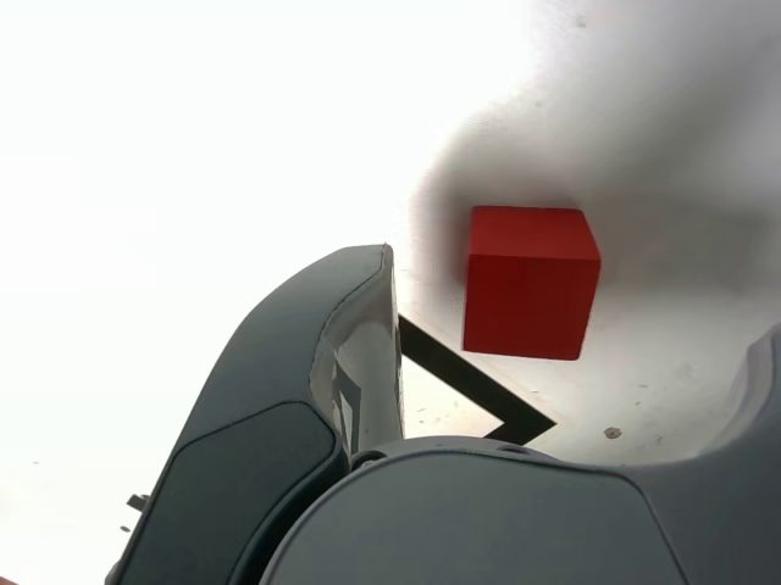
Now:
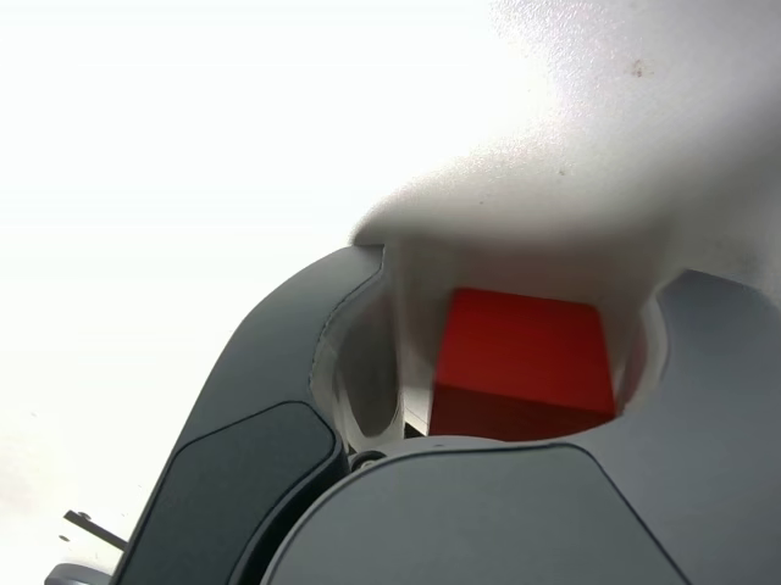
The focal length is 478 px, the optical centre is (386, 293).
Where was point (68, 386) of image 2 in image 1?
[141, 357]
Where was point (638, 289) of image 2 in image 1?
[606, 189]
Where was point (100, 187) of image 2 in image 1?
[183, 163]
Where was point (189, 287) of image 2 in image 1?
[253, 241]
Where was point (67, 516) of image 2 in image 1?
[131, 501]
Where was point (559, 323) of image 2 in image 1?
[550, 218]
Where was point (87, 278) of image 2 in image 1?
[166, 247]
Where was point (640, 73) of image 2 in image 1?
[582, 23]
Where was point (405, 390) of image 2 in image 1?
[435, 309]
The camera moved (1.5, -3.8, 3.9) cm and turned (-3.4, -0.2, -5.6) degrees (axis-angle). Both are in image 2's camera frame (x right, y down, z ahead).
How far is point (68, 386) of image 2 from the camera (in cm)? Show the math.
In image 1: (141, 357)
Lens distortion: small
Without the rotation = (141, 357) rotated by (3.4, 0.2, 5.6) degrees = (141, 304)
Shift in y = 304 − 386 = -82 px
Pixels from centre = 304 − 293 = 11 px
Depth = (focal length × move down − pixels from centre × move ahead) / shift = (478 × (-3.8) − 11 × 3.9) / (-82) = (-1816.4 − 42.9) / (-82) = -1859.3 / (-82) = 22.7 cm
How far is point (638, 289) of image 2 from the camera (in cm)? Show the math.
In image 1: (606, 189)
Lens distortion: small
Without the rotation = (606, 189) rotated by (3.4, 0.2, 5.6) degrees = (622, 181)
Shift in y = 181 − 289 = -108 px
Pixels from centre = 181 − 293 = -112 px
Depth = (focal length × move down − pixels from centre × move ahead) / shift = (478 × (-3.8) − (-112) × 3.9) / (-108) = (-1816.4 − (-436.8)) / (-108) = -1379.6 / (-108) = 12.8 cm
